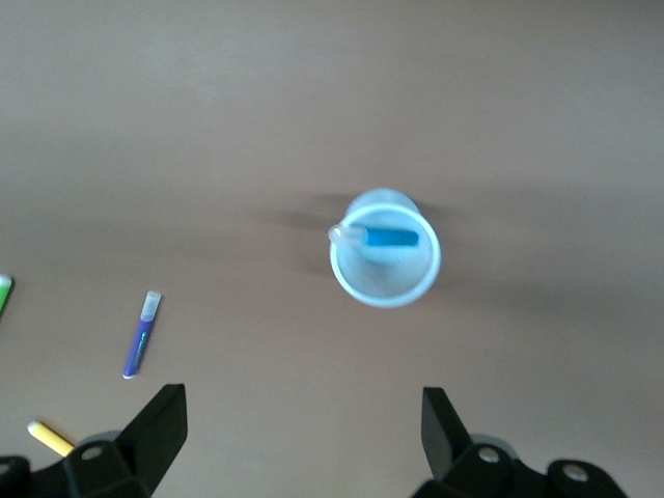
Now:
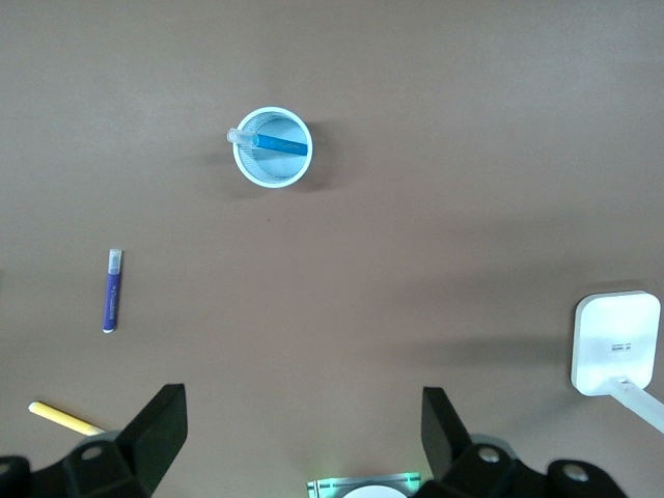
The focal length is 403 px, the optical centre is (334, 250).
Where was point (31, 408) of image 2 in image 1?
[31, 429]
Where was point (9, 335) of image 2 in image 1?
[20, 350]
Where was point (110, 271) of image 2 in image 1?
[143, 317]
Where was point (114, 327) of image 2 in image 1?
[135, 375]
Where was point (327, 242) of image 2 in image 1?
[408, 347]
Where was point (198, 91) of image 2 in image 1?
[297, 135]
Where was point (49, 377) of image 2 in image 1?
[55, 402]
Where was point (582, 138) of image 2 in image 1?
out of view
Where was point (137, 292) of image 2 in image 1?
[170, 343]
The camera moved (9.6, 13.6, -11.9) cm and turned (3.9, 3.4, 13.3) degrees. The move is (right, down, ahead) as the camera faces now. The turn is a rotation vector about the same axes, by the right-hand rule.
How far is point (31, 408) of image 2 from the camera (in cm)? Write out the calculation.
Same point in image 1: (31, 429)
Lens distortion: small
With the camera's turn undone = (31, 429) rotated by (-3.9, -3.4, -13.3) degrees = (37, 547)
Shift in y = 547 − 408 = 139 px
Pixels from centre = 547 − 250 = 297 px
Depth = (focal length × move down − pixels from centre × move ahead) ÷ shift = (403 × 13.6 − 297 × (-11.9)) ÷ 139 = (5480.8 − (-3534.3)) ÷ 139 = 9015.1 ÷ 139 = 64.9 cm
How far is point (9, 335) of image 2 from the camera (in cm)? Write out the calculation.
Same point in image 1: (20, 350)
Lens distortion: small
With the camera's turn undone = (20, 350) rotated by (-3.9, -3.4, -13.3) degrees = (9, 464)
Shift in y = 464 − 335 = 129 px
Pixels from centre = 464 − 250 = 214 px
Depth = (focal length × move down − pixels from centre × move ahead) ÷ shift = (403 × 13.6 − 214 × (-11.9)) ÷ 129 = (5480.8 − (-2546.6)) ÷ 129 = 8027.4 ÷ 129 = 62.2 cm
